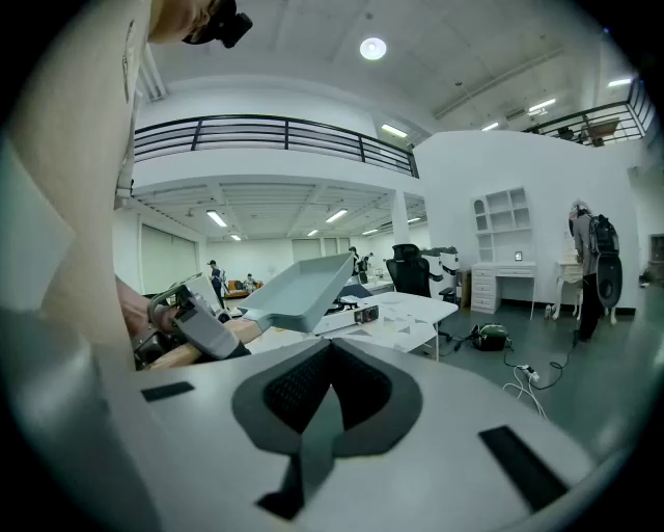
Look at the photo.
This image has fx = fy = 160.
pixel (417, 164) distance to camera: 310.1 centimeters
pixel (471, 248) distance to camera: 225.8 centimeters
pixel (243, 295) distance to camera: 556.7 centimeters
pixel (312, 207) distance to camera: 383.5 centimeters
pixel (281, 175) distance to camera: 200.4 centimeters
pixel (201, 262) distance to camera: 459.7 centimeters
